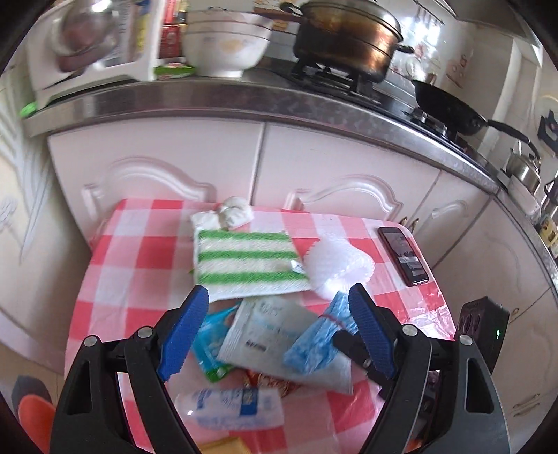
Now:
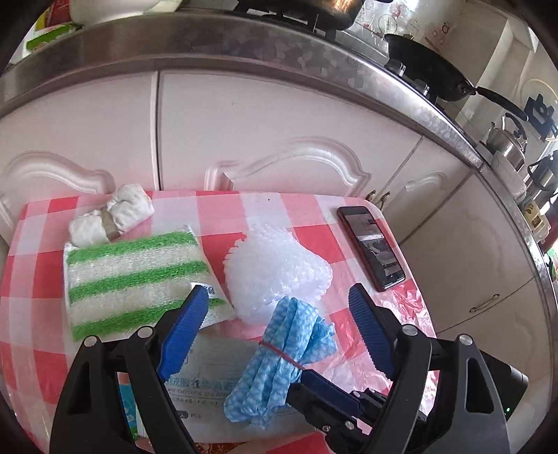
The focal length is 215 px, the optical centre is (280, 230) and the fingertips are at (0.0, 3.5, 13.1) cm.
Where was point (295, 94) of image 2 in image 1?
[350, 144]
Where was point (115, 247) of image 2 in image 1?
[236, 234]
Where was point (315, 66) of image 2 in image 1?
[364, 128]
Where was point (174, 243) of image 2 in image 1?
[278, 239]
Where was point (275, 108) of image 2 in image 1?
[337, 154]
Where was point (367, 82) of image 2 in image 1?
[396, 136]
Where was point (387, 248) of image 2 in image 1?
[415, 257]
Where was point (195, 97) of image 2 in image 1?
[288, 143]
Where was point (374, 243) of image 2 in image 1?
[405, 253]
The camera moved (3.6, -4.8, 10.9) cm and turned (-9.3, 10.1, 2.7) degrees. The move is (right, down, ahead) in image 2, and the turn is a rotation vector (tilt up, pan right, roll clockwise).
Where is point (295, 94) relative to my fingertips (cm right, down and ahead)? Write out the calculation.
Match in image 1: (350, 144)
Lens distortion: too large to triangulate
Depth by eye ≈ 19.9 cm
Right of the camera ≈ 1.6 cm
Down from the camera ≈ -14.8 cm
From the fingertips = (right, down, depth) − fingertips = (1.6, -14.8, 19.9) − (0.0, 3.5, 13.1) = (1.6, -18.3, 6.8) cm
Would the fingertips close on that exact spot? no
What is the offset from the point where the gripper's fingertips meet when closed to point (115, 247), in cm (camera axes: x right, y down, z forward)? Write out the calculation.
Match in image 1: (236, 234)
Lens distortion: too large to triangulate
Depth by eye ≈ 13.5 cm
Right of the camera ≈ -13.3 cm
Down from the camera ≈ 1.4 cm
From the fingertips = (right, down, depth) − fingertips = (-13.3, 1.4, 13.5) − (0.0, 3.5, 13.1) = (-13.3, -2.1, 0.4) cm
Would the fingertips close on that exact spot? no
